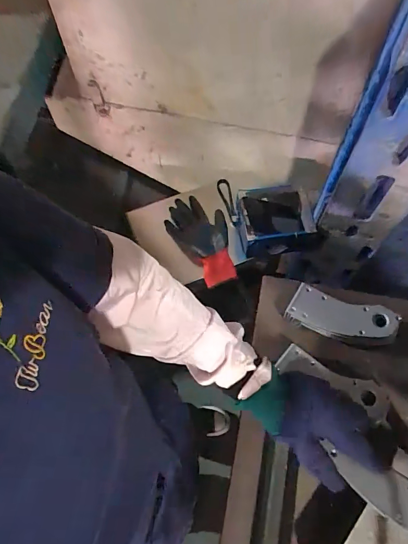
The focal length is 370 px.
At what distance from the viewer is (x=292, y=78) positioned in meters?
0.700

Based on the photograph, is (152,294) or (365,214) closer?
(152,294)

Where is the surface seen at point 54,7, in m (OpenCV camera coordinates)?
(-0.250, -0.447, 0.697)

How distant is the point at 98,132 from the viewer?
93.3 cm

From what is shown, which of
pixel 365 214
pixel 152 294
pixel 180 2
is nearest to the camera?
pixel 152 294

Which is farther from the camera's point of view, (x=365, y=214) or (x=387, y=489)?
(x=365, y=214)

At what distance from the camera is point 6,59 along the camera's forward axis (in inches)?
29.57

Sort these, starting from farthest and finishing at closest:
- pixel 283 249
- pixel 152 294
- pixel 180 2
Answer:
pixel 283 249 > pixel 180 2 > pixel 152 294

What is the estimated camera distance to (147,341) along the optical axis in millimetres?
408

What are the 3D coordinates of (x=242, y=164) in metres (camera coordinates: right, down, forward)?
(0.094, -0.250, 0.896)

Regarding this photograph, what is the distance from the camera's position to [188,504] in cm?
45.6

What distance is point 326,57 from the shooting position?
0.655m

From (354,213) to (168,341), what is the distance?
0.487 metres

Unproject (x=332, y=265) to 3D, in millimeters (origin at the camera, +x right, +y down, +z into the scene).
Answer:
(301, -11, 836)

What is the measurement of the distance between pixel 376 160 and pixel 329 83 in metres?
0.202

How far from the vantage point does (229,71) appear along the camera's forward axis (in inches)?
28.20

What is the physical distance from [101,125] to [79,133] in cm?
7.4

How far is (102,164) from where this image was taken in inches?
39.82

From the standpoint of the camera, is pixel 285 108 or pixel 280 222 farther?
pixel 280 222

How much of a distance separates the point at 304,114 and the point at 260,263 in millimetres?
316

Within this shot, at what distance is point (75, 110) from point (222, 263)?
48.9 centimetres

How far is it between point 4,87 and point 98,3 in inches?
9.16

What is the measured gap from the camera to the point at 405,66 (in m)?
0.450
